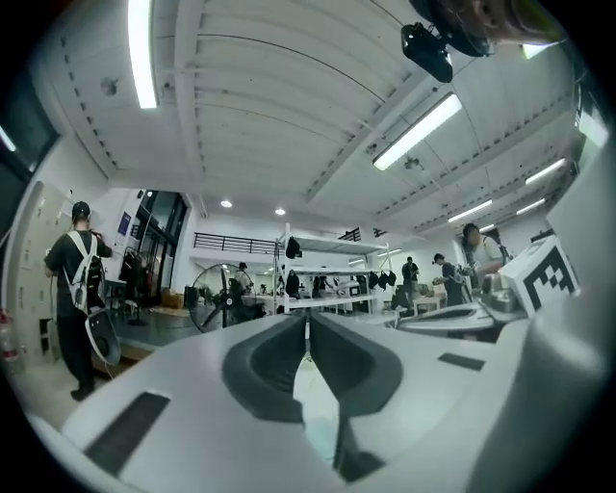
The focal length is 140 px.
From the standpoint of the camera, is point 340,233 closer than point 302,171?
No

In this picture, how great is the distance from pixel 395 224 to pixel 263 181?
3717 mm

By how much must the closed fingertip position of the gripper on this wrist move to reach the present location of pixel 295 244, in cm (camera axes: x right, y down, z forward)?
(-16.1, -4.5, 160.3)

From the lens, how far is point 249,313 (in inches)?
58.61

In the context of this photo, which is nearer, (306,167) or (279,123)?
(279,123)

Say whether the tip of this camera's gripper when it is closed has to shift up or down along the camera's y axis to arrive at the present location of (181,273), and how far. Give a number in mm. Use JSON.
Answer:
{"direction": "down", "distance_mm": 1246}

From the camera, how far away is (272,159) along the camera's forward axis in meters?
1.86

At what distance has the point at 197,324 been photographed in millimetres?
1025

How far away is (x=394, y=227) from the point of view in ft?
12.66

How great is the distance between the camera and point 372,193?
8.731ft

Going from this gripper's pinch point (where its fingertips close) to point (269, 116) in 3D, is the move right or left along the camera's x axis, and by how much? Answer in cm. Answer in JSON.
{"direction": "left", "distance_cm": 43.0}

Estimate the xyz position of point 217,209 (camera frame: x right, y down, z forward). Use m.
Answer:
(-4.446, -1.663, 6.360)

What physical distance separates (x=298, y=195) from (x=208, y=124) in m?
1.82

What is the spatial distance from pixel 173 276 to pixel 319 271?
6320 millimetres

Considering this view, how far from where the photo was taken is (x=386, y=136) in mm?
1434

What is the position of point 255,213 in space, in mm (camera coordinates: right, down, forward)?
(-2574, -1481, 6847)

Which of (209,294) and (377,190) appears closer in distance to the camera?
(209,294)

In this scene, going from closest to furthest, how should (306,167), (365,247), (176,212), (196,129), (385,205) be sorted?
1. (196,129)
2. (306,167)
3. (365,247)
4. (385,205)
5. (176,212)

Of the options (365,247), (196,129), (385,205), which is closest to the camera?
(196,129)

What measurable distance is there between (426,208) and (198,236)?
9.15 metres

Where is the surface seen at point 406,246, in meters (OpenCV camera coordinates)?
(4.101, 0.152, 5.374)

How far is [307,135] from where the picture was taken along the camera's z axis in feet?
5.00

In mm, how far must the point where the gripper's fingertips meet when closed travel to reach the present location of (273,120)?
1887

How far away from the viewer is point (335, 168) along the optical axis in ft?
6.30

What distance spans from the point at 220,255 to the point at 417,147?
7.81m

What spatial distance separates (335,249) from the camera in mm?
2559

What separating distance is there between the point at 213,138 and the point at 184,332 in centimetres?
321.9
